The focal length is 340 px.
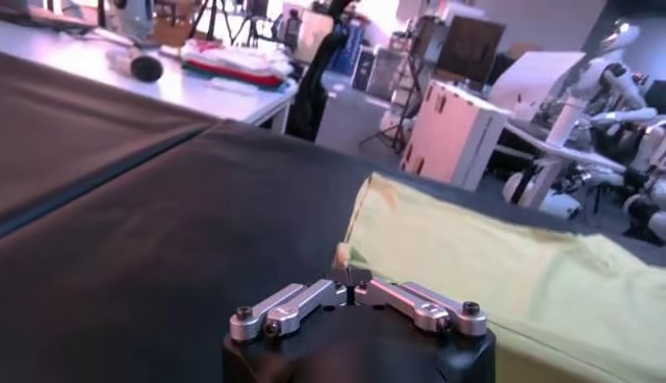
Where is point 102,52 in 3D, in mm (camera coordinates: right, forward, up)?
(-597, 876, 362)

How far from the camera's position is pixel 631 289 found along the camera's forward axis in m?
0.470

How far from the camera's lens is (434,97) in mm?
1626

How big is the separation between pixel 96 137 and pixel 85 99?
16.7 centimetres

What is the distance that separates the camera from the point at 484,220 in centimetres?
54.4

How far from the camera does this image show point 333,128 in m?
3.727

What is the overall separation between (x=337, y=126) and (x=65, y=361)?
3747mm

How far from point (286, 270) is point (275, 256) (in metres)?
0.021

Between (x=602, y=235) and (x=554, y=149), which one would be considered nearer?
(x=602, y=235)

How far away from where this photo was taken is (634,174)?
148.7 centimetres

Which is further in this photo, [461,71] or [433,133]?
[461,71]

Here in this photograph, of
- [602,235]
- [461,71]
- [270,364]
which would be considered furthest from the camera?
[461,71]

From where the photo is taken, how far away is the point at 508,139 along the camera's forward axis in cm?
370.4

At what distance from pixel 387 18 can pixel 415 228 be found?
801.7 cm

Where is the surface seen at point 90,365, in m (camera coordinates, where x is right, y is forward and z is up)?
(-0.147, 0.204, -0.104)

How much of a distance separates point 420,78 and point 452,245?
3.315 meters

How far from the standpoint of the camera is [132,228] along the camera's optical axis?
32.1cm

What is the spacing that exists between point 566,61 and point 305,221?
2.481 meters

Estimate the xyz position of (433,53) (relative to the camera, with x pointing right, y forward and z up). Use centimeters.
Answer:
(85.4, 290.9, 118.8)

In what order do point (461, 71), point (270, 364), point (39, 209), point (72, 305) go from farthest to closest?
point (461, 71)
point (39, 209)
point (72, 305)
point (270, 364)

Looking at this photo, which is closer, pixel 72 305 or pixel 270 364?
pixel 270 364

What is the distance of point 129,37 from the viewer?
1.093 m

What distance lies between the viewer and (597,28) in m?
7.042
